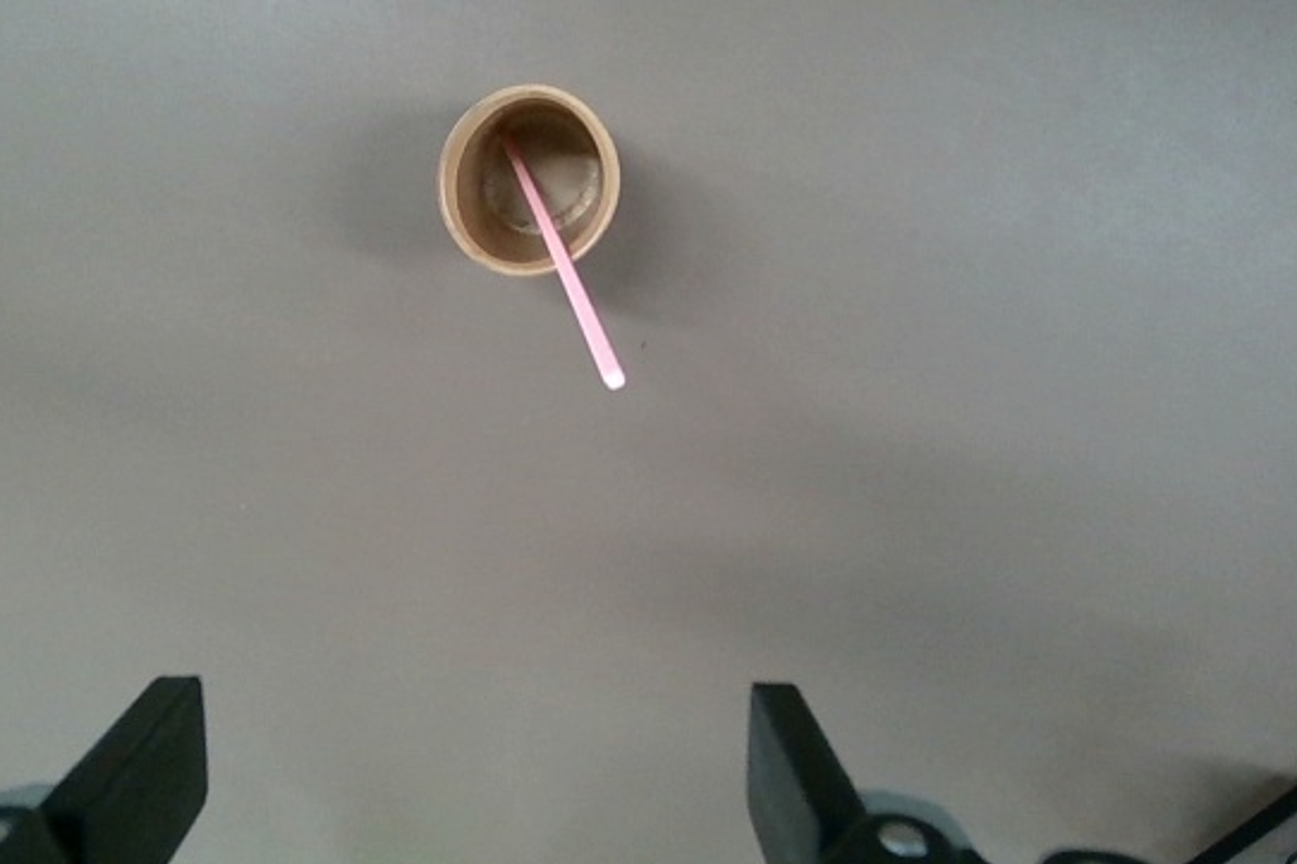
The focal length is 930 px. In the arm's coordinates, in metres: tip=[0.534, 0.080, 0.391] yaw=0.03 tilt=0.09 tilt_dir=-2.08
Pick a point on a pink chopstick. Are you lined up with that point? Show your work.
Pink chopstick: at (585, 314)
Spot straight below the gripper: (552, 340)
Error right in the image ≈ 0.019 m
Error up in the image ≈ 0.035 m
Image right, in the arm's axes = (cos(yaw), sin(yaw)) = (cos(0.03), sin(0.03)) = (1.000, 0.030)
Image up, in the arm's axes = (-sin(yaw), cos(yaw)) = (-0.030, 1.000)
Move = error right × image right + error up × image up = 0.019 × (1.000, 0.030) + 0.035 × (-0.030, 1.000) = (0.018, 0.036) m
New position = tip + move = (0.534, 0.080) + (0.018, 0.036) = (0.552, 0.116) m
Distance to move = √(0.018² + 0.036²) = 0.040 m
Lined up (within 0.02 m)? 0.040 ≥ 0.02, so no
